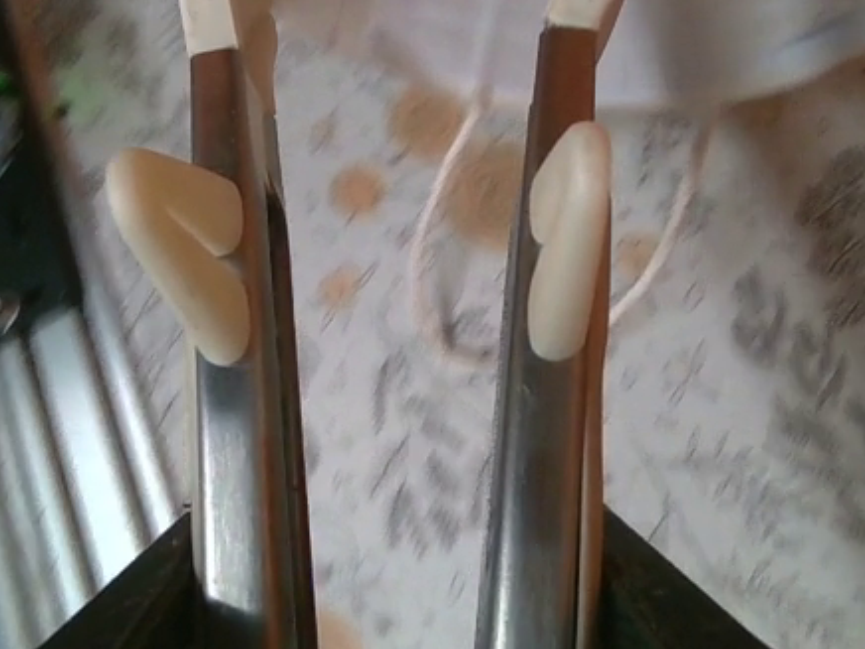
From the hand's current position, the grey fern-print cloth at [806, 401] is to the right.
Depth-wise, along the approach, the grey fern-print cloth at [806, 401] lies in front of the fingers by 12.5 cm.
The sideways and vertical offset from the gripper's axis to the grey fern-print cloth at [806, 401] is 13.1 cm right and 6.9 cm down.
